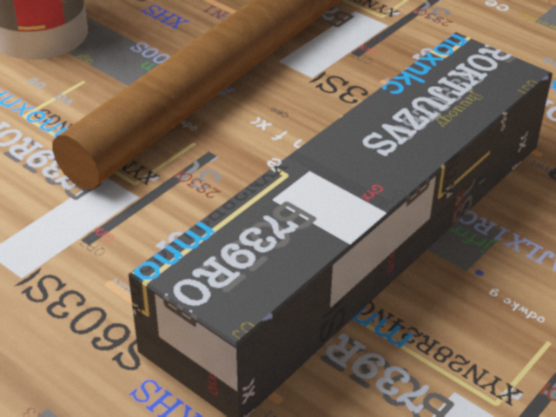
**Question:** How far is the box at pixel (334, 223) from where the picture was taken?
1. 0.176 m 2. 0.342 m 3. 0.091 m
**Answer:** 2

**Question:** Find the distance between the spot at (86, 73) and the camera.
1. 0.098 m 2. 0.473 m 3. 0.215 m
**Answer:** 2

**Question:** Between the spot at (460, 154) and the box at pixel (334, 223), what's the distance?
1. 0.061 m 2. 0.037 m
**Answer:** 1

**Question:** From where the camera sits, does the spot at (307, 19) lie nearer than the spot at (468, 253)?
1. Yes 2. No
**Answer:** 2

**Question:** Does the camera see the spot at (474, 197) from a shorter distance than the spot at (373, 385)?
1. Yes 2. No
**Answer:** 2

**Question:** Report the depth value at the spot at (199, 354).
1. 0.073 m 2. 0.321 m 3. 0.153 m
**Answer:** 2

